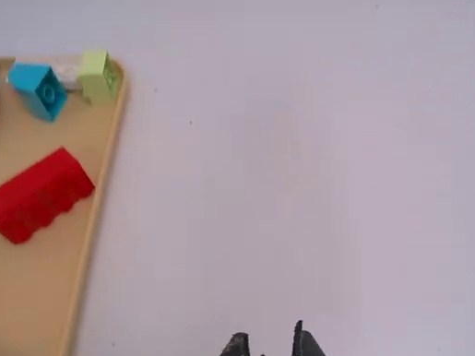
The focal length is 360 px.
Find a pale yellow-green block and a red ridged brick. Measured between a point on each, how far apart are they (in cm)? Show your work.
Pale yellow-green block: at (100, 76), depth: about 28.9 cm
Red ridged brick: at (33, 195), depth: about 22.7 cm
Difference in the image plane: about 10.2 cm
Depth difference = 28.9 - 22.7 = 6.2 cm
Straight-line distance = sqrt(difference in the image plane^2 + depth difference^2) = sqrt(10.2^2 + 6.2^2) = 11.9 cm
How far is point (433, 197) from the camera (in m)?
0.26
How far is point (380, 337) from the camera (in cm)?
21.3
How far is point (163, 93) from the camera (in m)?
0.32
